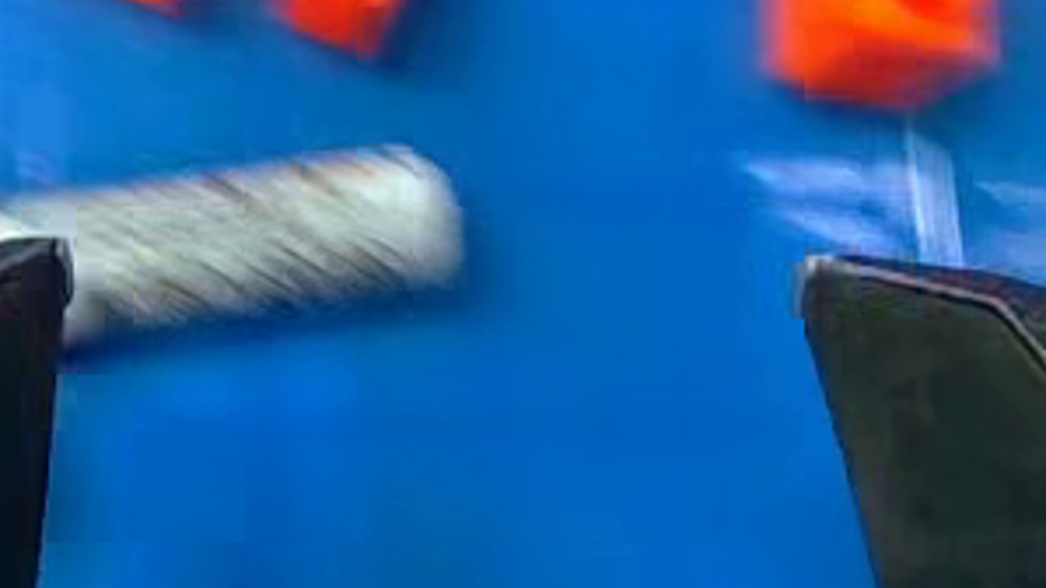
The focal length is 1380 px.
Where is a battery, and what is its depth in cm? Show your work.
Location: (323, 229)
Endpoints: (202, 175), (223, 320)
Size in pixels = √((223 − 202)² + (320 − 175)²) = 147 px
True size ≈ 1.4 cm
Depth = focal length × true size ÷ size in pixels = 1380 × 1.4 ÷ 147 = 13.1 cm
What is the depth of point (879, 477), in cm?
9.2
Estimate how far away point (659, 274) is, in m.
0.149
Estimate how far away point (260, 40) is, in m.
0.148
